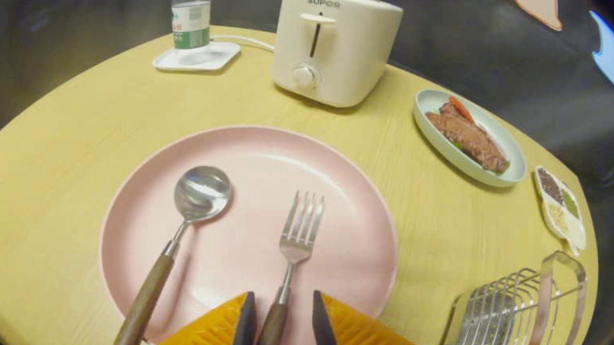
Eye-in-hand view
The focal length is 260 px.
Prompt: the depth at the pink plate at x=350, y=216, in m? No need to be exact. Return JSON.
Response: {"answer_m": 0.21}

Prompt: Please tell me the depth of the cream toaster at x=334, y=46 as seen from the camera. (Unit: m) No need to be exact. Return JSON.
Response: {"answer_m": 0.26}

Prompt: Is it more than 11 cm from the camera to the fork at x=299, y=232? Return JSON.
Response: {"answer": true}

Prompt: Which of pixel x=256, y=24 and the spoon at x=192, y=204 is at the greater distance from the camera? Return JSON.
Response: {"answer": "pixel x=256, y=24"}

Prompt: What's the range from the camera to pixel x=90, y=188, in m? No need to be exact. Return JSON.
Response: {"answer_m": 0.19}

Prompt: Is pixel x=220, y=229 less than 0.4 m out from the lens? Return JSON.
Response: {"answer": true}

